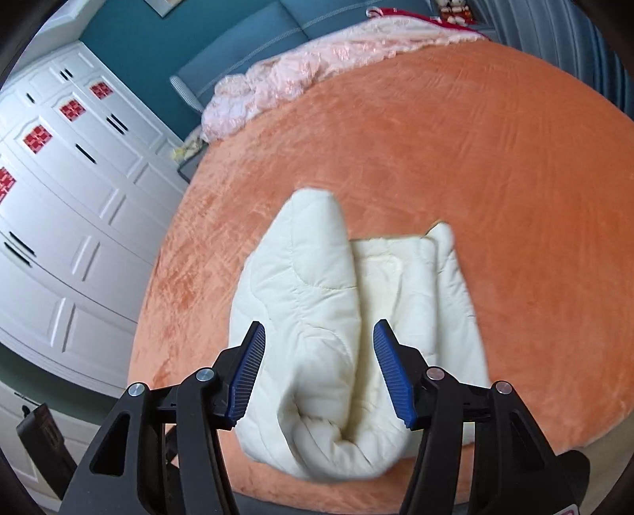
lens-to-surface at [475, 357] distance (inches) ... 6.4
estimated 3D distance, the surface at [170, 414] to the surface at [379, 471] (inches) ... 5.2
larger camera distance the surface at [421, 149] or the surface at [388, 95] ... surface at [388, 95]
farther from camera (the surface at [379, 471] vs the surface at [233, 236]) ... surface at [233, 236]
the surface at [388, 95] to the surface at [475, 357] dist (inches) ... 28.5
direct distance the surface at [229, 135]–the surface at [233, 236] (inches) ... 37.3
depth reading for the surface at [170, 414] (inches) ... 2.3
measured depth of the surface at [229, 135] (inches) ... 46.0
